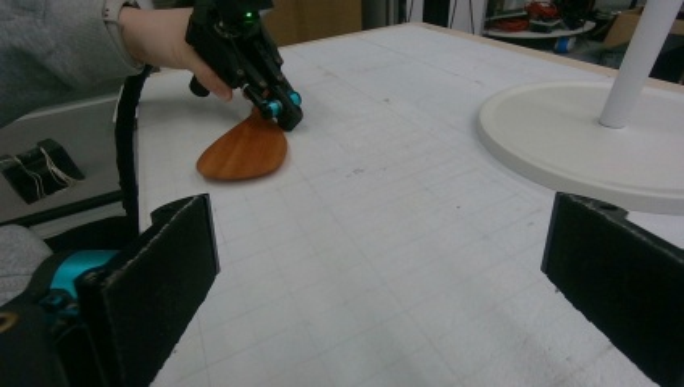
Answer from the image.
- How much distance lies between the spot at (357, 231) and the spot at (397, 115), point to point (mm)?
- Approximately 178 mm.
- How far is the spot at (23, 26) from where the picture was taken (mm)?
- It's about 309 mm away.
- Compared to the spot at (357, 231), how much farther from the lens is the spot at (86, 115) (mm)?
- The gap is 2055 mm.
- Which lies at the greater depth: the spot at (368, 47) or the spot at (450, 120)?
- That would be the spot at (368, 47).
